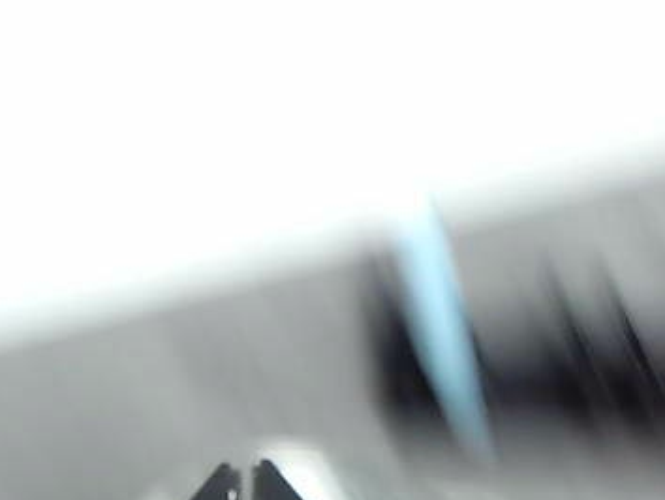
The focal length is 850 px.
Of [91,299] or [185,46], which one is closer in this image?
[185,46]

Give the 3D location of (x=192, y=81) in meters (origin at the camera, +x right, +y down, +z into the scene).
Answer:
(-0.130, -0.156, 0.790)

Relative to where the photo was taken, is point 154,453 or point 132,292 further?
point 132,292

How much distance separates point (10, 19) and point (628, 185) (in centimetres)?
74.6

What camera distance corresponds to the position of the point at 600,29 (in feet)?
3.259

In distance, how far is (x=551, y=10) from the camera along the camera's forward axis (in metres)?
0.945

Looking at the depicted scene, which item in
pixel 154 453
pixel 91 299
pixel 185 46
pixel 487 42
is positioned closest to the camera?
pixel 154 453

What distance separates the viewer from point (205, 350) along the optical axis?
0.818m

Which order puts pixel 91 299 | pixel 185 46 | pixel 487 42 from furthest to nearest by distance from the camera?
pixel 487 42 > pixel 91 299 > pixel 185 46

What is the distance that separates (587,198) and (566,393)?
0.342 metres

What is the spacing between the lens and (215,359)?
809 mm

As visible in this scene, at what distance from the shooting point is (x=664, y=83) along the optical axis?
1.087 m

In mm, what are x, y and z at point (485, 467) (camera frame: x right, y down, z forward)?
(128, 183, 729)

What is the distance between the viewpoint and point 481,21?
2.992 ft

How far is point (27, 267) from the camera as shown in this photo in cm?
81.0

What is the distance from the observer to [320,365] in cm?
81.1

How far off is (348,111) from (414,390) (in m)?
0.322

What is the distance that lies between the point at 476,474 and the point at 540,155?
1.561 feet

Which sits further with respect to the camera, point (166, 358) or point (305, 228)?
point (305, 228)

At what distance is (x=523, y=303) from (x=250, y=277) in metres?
0.283

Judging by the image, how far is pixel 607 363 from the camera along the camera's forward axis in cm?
82.0

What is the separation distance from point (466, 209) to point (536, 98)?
0.483ft

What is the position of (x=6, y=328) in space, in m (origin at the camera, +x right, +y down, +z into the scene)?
(-0.324, 0.077, 0.824)
